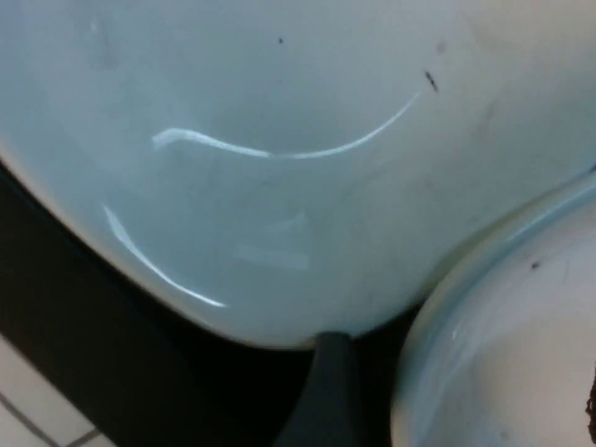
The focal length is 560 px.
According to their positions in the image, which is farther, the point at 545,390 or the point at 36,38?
the point at 545,390

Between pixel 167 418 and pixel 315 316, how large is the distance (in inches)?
1.56

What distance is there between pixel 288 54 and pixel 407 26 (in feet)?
0.087

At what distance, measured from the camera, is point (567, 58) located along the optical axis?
125mm

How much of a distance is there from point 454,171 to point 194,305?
65 millimetres

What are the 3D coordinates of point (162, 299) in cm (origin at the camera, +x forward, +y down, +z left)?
(11.7, 1.6, 2.9)

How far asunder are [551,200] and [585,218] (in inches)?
0.63

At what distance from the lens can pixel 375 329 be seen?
12.5cm

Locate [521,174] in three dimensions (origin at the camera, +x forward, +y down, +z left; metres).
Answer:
(0.128, -0.011, -0.050)

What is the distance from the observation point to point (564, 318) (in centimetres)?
14.8

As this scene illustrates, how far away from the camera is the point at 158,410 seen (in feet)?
0.397

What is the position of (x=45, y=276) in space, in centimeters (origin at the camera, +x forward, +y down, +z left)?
(10.9, 1.1, 5.0)

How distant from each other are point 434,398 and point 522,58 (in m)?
0.084

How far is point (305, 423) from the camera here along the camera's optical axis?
3.09 inches

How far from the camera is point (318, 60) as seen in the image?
0.398 ft

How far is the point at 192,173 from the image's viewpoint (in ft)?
0.394

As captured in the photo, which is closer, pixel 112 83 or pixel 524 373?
pixel 112 83

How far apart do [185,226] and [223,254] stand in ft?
0.033

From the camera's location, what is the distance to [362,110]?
12.5 cm

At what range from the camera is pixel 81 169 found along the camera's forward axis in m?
0.111
